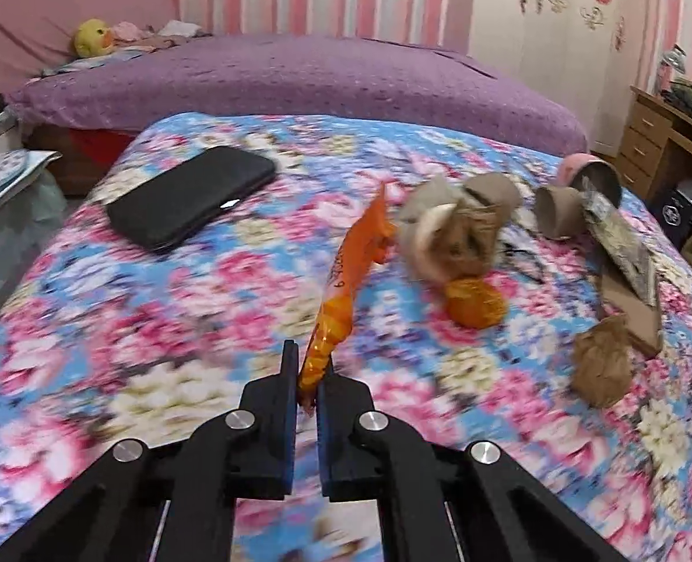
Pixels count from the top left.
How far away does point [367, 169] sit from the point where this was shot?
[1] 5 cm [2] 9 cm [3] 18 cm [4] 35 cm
[4] 35 cm
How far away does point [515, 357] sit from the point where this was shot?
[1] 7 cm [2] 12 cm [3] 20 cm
[3] 20 cm
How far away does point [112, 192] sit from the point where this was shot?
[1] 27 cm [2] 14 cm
[1] 27 cm
